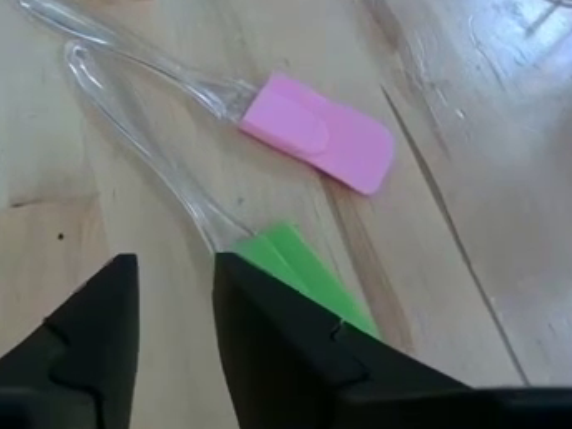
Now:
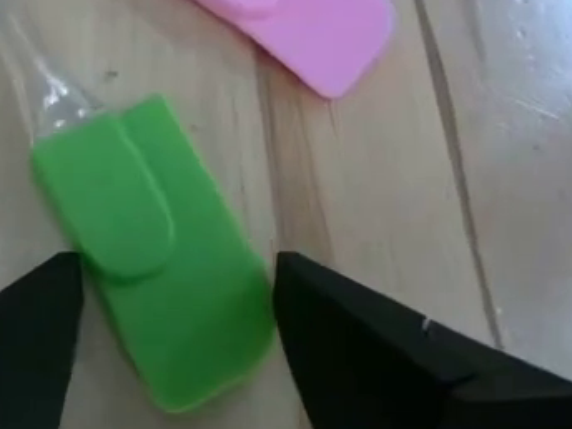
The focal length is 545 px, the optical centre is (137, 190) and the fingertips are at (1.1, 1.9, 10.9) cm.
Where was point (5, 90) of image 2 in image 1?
[189, 220]
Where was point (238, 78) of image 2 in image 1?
[313, 191]
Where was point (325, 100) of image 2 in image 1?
[366, 197]
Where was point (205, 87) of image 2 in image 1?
[295, 199]
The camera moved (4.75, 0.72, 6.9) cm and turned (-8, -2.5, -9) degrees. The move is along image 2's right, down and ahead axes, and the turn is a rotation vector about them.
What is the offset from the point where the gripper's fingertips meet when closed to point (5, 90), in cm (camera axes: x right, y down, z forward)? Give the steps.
Match in image 1: (189, 220)
Lens distortion: small
Without the rotation = (189, 220) rotated by (8, 2.5, 9) degrees = (214, 154)
Parallax in x = 214 - 5 = 209 px
Pixels from centre = 214 - 137 = 77 px
Depth = (focal length × move right - pixels from centre × move ahead) / parallax = (545 × 4.75 - 77 × 6.9) / 209 = (2588.75 - 531.3) / 209 = 2057.45 / 209 = 9.8 cm
Right of the camera = (x - centre x) × depth / focal length = (5 - 137) × 9.8 / 545 = -2.4 cm
Down from the camera = (y - centre y) × depth / focal length = (90 - 190) × 9.8 / 545 = -1.8 cm
From the fingertips = (right, down, depth) - fingertips = (-2.4, -1.8, 9.8) - (1.1, 1.9, 10.9) = (-3.5, -3.7, -1.1) cm
Between the fingers? no
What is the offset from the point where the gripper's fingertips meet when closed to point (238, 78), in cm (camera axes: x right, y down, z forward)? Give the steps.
Match in image 1: (313, 191)
Lens distortion: small
Without the rotation = (313, 191) rotated by (8, 2.5, 9) degrees = (344, 144)
Parallax in x = 344 - 238 = 106 px
Pixels from centre = 344 - 137 = 207 px
Depth = (focal length × move right - pixels from centre × move ahead) / parallax = (545 × 4.75 - 207 × 6.9) / 106 = (2588.75 - 1428.3) / 106 = 1160.45 / 106 = 10.9 cm
Right of the camera = (x - centre x) × depth / focal length = (238 - 137) × 10.9 / 545 = 2.0 cm
Down from the camera = (y - centre y) × depth / focal length = (78 - 190) × 10.9 / 545 = -2.2 cm
From the fingertips = (right, down, depth) - fingertips = (2.0, -2.2, 10.9) - (1.1, 1.9, 10.9) = (0.9, -4.1, 0.0) cm
Between the fingers? no
